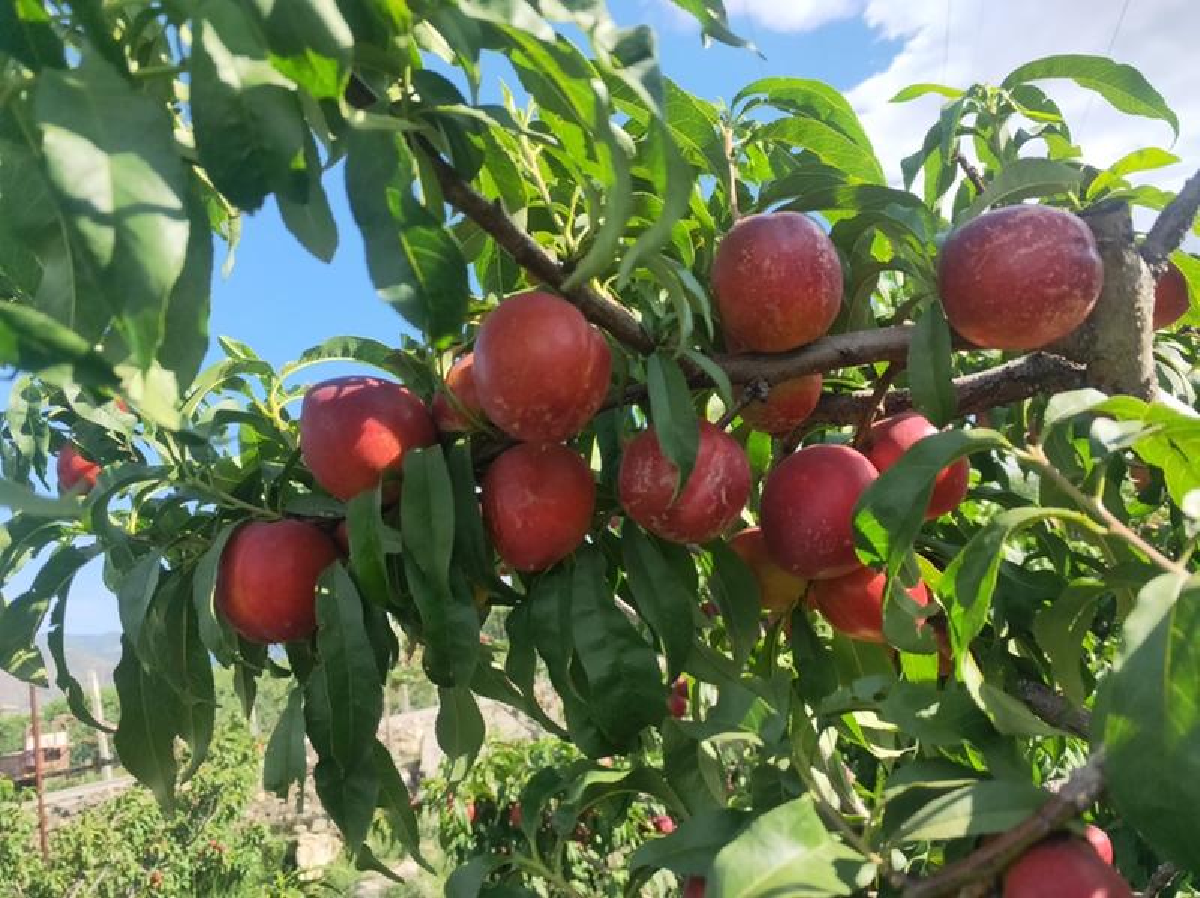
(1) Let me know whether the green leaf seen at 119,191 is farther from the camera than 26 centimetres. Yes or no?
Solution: yes
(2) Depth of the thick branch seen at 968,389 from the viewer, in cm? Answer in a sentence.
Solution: Relative to the camera, the thick branch seen at 968,389 sits at a depth of 72.6 centimetres.
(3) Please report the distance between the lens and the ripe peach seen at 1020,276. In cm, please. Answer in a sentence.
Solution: The ripe peach seen at 1020,276 appears at a camera distance of 66.7 centimetres.
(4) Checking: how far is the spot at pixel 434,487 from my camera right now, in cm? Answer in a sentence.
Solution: The scene depth at the spot at pixel 434,487 is 67.2 centimetres.
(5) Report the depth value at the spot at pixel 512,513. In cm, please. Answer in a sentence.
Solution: Along the camera's viewing axis, the spot at pixel 512,513 is 69.1 centimetres out.
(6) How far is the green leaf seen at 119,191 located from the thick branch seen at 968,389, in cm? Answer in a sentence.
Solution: distance from the green leaf seen at 119,191 to the thick branch seen at 968,389 is roughly 41.5 centimetres
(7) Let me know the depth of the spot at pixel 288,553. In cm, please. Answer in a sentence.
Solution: Seen from the camera, the spot at pixel 288,553 lies at a depth of 73.2 centimetres.
